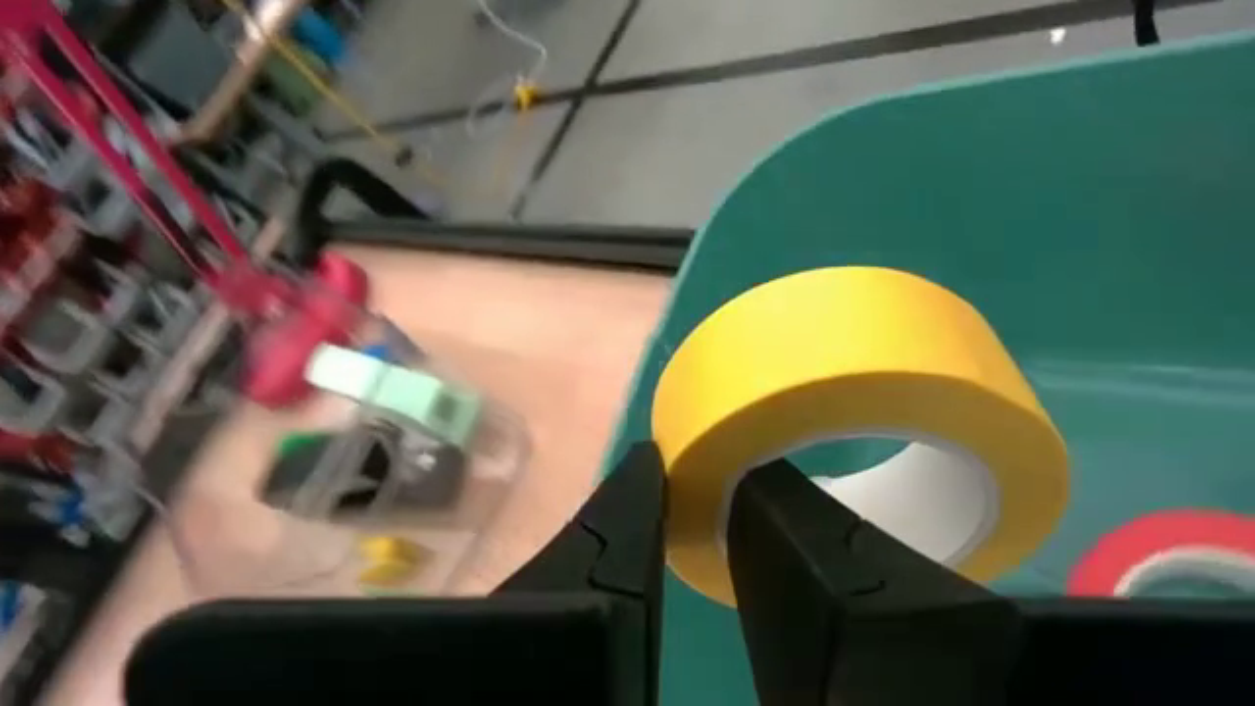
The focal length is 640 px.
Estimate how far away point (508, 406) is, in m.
0.382
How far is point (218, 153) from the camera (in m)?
2.072
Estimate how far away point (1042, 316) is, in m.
0.215
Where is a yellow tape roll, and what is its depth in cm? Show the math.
Location: (848, 353)
Endpoints: (661, 448), (1043, 410)
Span in the image = √((1043 - 661)² + (448 - 410)²) = 384 px
Physical span ≈ 5.3 cm
Depth = focal length × physical span / span in the image = 640 × 5.3 / 384 = 8.8 cm
